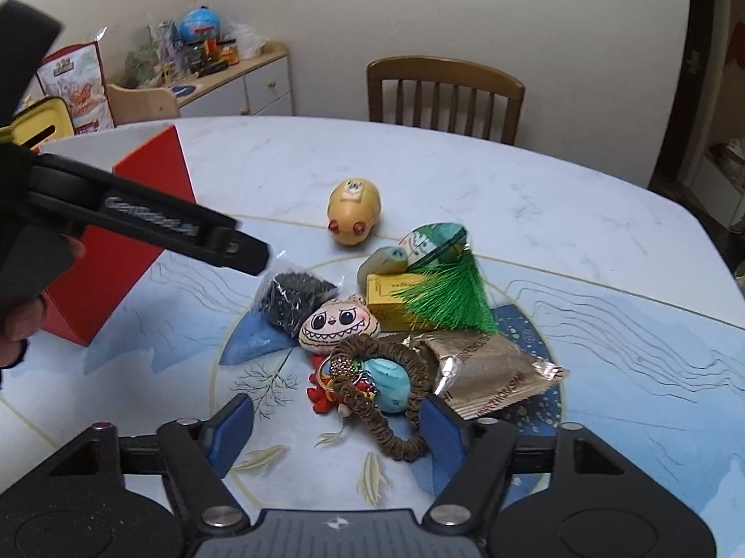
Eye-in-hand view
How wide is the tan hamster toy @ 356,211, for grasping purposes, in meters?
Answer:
Approx. 0.049 m.
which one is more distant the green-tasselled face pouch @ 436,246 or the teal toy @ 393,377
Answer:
The green-tasselled face pouch.
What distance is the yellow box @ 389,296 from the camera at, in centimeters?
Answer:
Approx. 26.2 cm.
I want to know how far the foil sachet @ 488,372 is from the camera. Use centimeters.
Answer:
Approx. 20.7 cm.
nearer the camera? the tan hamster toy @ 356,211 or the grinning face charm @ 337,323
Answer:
The grinning face charm.
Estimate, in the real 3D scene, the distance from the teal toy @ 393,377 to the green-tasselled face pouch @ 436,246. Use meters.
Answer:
Approx. 0.101 m.
